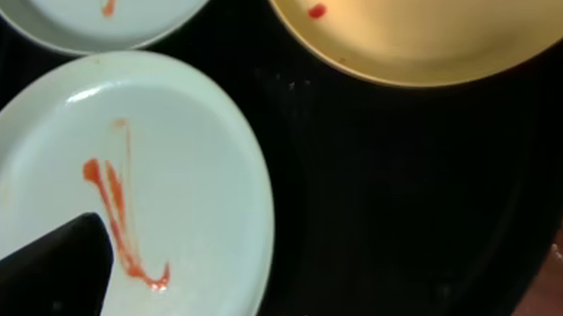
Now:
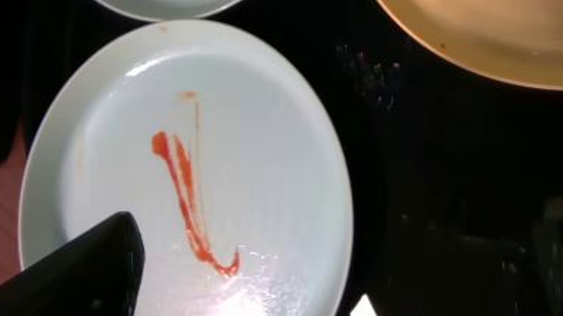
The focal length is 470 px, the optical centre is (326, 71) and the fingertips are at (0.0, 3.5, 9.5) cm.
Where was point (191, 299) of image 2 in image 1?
[125, 312]
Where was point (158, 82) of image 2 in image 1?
[90, 113]
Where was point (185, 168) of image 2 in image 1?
[116, 191]
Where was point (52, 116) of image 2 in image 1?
out of view
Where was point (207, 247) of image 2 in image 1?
[138, 264]
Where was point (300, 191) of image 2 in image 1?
[227, 204]
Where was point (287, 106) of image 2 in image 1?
[215, 128]
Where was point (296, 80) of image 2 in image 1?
[223, 101]
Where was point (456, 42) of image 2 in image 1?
[354, 57]
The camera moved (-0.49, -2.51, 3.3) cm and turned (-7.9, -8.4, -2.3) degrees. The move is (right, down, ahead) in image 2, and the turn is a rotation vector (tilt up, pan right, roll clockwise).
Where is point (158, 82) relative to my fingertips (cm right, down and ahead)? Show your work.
In image 1: (90, 113)
Lens distortion: small
Corrected for the turn = (90, 113) rotated by (7.9, 8.4, 2.3) degrees = (171, 40)
Disparity in y = 40 - 82 = -42 px
Pixels from centre = 40 - 71 = -31 px
Depth = (focal length * move down - pixels from centre * move ahead) / disparity = (470 * (-2.51) - (-31) * 3.3) / (-42) = (-1179.7 - (-102.3)) / (-42) = -1077.4 / (-42) = 25.7 cm
Right of the camera = (x - centre x) * depth / focal length = (158 - 326) * 25.7 / 470 = -9.2 cm
Down from the camera = (y - centre y) * depth / focal length = (82 - 71) * 25.7 / 470 = 0.6 cm
Offset = (right, down, depth) - fingertips = (-9.2, 0.6, 25.7) - (0.0, 3.5, 9.5) = (-9.2, -2.9, 16.2) cm
Would the fingertips close on that exact spot? no
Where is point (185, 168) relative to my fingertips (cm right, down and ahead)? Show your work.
In image 1: (116, 191)
Lens distortion: small
Corrected for the turn = (116, 191) rotated by (7.9, 8.4, 2.3) degrees = (195, 113)
Disparity in y = 113 - 168 = -55 px
Pixels from centre = 113 - 71 = 42 px
Depth = (focal length * move down - pixels from centre * move ahead) / disparity = (470 * (-2.51) - 42 * 3.3) / (-55) = (-1179.7 - 138.6) / (-55) = -1318.3 / (-55) = 24.0 cm
Right of the camera = (x - centre x) * depth / focal length = (185 - 326) * 24.0 / 470 = -7.2 cm
Down from the camera = (y - centre y) * depth / focal length = (168 - 71) * 24.0 / 470 = 5.0 cm
Offset = (right, down, depth) - fingertips = (-7.2, 5.0, 24.0) - (0.0, 3.5, 9.5) = (-7.2, 1.5, 14.5) cm
Would the fingertips close on that exact spot? no
